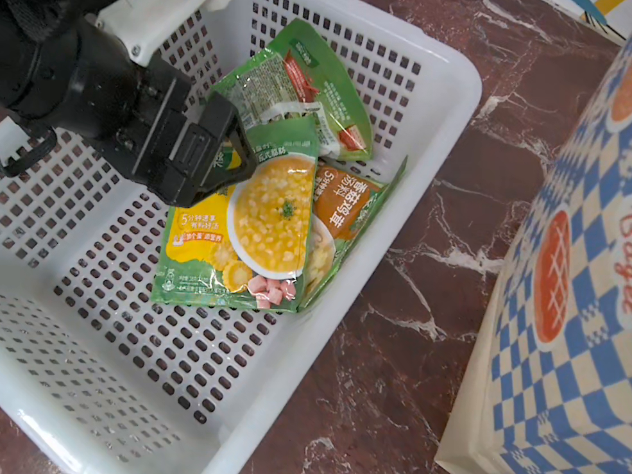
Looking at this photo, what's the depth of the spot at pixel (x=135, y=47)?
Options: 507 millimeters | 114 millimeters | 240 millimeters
240 millimeters
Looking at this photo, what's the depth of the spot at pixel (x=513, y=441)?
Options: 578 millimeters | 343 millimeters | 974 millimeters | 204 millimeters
204 millimeters
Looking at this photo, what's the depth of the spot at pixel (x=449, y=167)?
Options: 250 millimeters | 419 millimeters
419 millimeters
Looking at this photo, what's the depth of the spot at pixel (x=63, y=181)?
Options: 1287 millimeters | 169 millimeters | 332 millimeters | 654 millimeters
332 millimeters
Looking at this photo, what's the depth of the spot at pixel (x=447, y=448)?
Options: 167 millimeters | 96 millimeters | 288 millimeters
288 millimeters
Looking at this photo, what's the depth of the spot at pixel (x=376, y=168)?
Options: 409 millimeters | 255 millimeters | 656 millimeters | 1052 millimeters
409 millimeters
